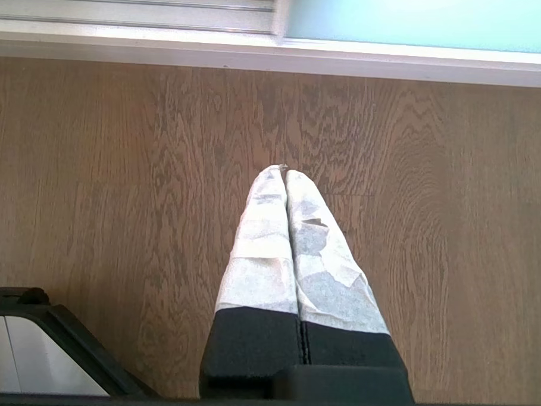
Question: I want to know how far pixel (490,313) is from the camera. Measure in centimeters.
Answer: 69.8 centimeters.

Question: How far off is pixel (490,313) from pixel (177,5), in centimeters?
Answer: 75.9 centimeters.

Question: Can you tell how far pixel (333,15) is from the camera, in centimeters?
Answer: 57.6 centimeters.

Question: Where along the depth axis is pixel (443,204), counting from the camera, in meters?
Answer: 0.703 meters.

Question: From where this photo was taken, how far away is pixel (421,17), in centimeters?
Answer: 57.0 centimeters.

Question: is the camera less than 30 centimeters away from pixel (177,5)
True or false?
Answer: False.

